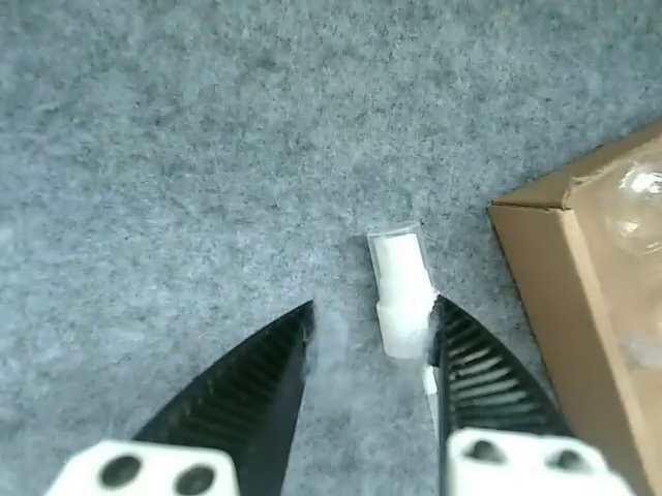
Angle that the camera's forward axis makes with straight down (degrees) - 14°
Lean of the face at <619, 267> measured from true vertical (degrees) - 89°
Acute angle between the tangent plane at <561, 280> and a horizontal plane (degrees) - 88°
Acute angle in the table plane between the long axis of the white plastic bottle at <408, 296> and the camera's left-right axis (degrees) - 87°
